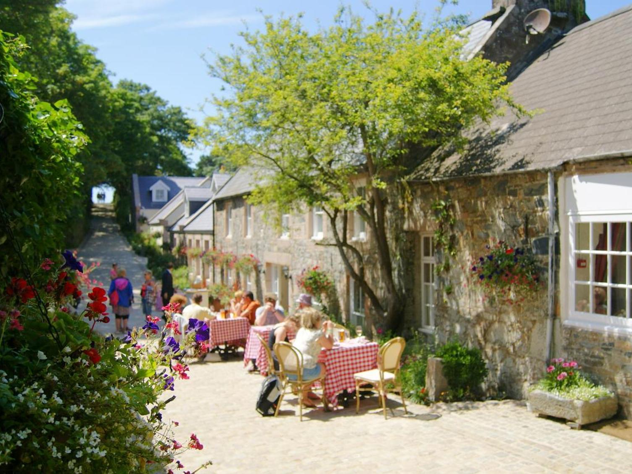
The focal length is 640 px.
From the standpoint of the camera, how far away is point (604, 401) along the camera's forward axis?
7.24m

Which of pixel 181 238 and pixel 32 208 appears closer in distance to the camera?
pixel 32 208

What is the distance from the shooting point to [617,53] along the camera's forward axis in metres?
9.77

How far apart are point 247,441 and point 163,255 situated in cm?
3038

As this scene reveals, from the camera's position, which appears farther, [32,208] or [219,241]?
[219,241]

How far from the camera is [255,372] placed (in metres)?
11.6

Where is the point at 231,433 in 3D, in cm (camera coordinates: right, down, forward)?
(-101, 235, 769)

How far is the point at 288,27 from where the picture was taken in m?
9.88

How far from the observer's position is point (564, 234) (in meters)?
8.05

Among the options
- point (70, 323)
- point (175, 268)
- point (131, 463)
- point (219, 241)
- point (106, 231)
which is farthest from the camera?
point (106, 231)

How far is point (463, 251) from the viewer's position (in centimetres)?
969

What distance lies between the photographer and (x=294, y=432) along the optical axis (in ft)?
25.3

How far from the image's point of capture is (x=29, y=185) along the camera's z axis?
15.3 feet

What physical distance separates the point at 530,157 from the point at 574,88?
1992mm

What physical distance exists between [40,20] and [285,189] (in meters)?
13.1

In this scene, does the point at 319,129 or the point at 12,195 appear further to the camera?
the point at 319,129

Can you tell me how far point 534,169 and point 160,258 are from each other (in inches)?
1198

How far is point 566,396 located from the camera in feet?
24.3

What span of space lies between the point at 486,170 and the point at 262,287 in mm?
11639

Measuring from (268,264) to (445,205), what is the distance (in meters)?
10.2

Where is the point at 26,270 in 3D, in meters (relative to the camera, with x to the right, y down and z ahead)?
(-1.16, 0.13, 2.59)

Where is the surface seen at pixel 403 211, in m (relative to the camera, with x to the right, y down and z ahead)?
(1.54, -0.45, 11.34)

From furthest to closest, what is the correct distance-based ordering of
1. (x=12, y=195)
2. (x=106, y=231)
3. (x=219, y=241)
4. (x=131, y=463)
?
1. (x=106, y=231)
2. (x=219, y=241)
3. (x=12, y=195)
4. (x=131, y=463)
